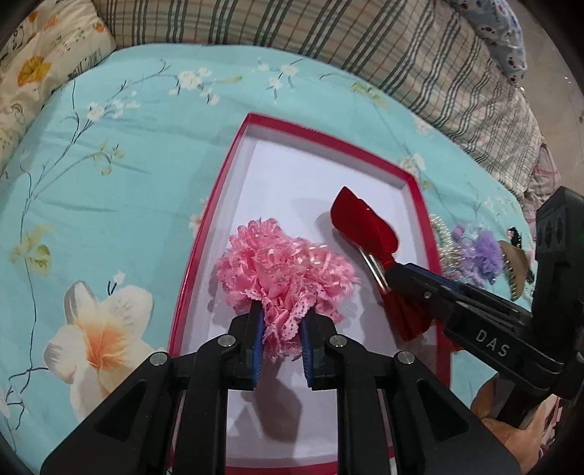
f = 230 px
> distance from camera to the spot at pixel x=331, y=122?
251 mm.
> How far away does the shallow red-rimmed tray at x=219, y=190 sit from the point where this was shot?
158 mm.
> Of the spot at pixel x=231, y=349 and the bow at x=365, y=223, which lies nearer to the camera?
The spot at pixel x=231, y=349.
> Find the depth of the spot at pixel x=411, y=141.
301 mm.
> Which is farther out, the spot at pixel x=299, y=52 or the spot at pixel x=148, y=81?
The spot at pixel x=299, y=52.
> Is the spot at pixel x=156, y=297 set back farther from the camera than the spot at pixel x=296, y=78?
No.
